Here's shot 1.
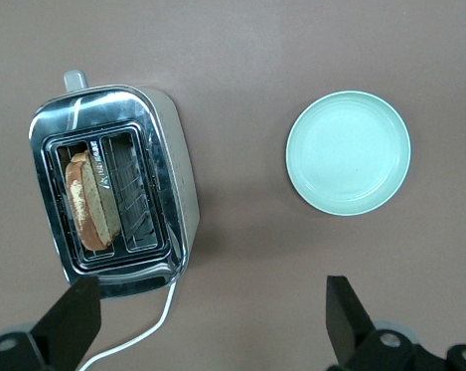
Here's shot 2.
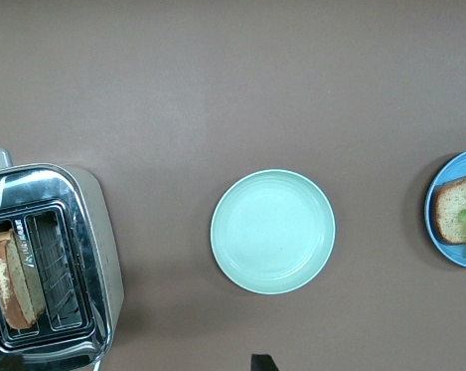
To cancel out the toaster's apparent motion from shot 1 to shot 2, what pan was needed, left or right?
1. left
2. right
1. left
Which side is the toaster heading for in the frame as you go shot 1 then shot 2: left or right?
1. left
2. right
1. left
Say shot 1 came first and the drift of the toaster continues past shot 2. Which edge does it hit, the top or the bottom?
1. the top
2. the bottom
2. the bottom
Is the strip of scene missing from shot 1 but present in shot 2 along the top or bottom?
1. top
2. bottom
1. top
